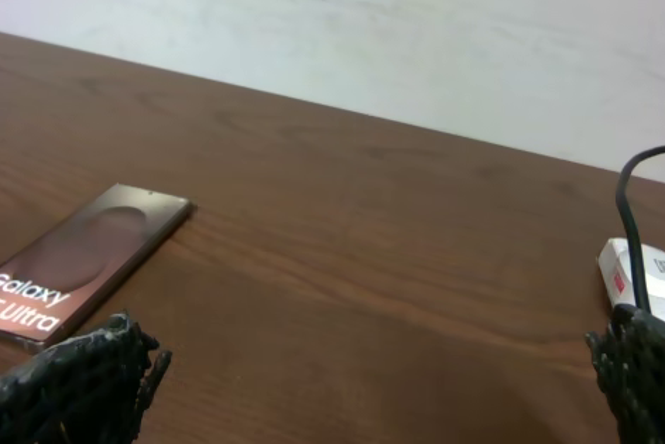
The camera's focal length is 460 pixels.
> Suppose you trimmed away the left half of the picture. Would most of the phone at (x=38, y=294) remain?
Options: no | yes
no
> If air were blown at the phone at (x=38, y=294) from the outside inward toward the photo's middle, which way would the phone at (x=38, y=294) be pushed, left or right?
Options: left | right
right
